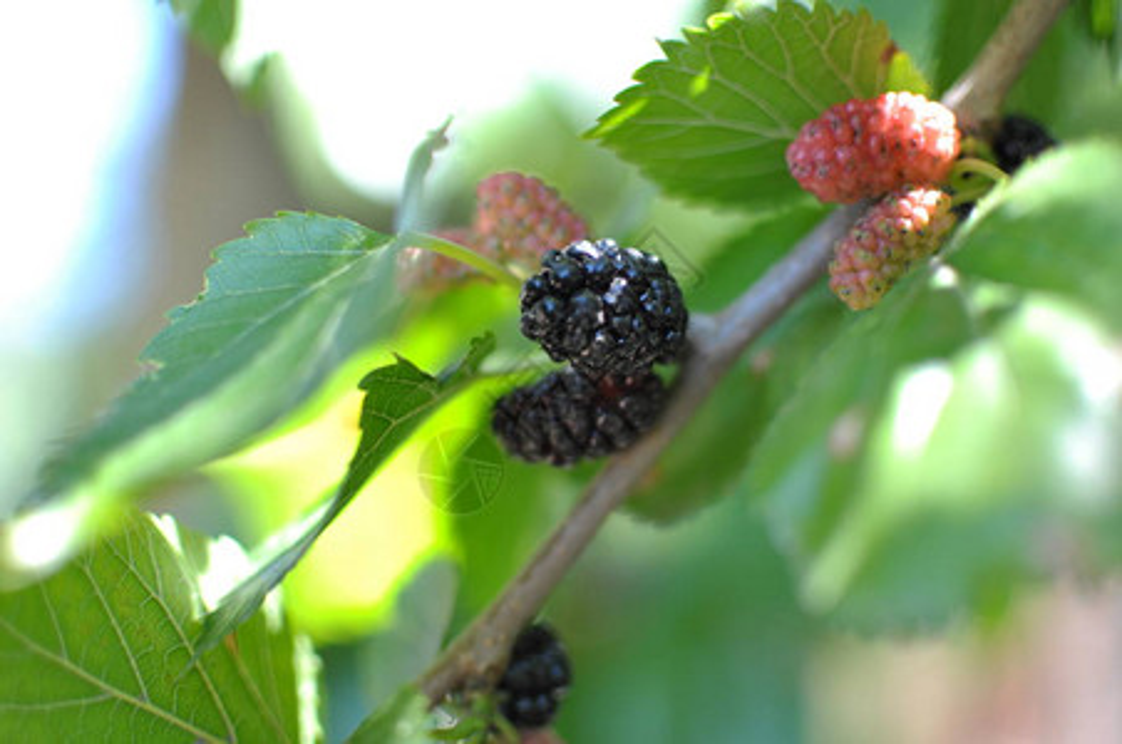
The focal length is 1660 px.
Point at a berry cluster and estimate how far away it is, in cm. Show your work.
Position in the image: (599, 353)
Endpoints: (552, 462), (634, 249)
Size in the image = sqrt((634 - 552)**2 + (462 - 249)**2) = 228 px
Physical size ~ 2.5 cm
Depth = focal length * physical size / size in the image = 1660 * 2.5 / 228 = 18.2 cm
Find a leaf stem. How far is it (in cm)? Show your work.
Position in the image: (465, 259)
Endpoints: (403, 234), (520, 281)
Size in the image = sqrt((520 - 403)**2 + (281 - 234)**2) = 126 px
Physical size ~ 1.4 cm
Depth = focal length * physical size / size in the image = 1660 * 1.4 / 126 = 18.4 cm
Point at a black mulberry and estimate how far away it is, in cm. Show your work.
Position in the image: (577, 415)
Endpoints: (492, 427), (664, 400)
Size in the image = sqrt((664 - 492)**2 + (427 - 400)**2) = 174 px
Physical size ~ 2.0 cm
Depth = focal length * physical size / size in the image = 1660 * 2.0 / 174 = 19.1 cm
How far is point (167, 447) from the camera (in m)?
0.139
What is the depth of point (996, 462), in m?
0.140
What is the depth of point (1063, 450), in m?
0.138
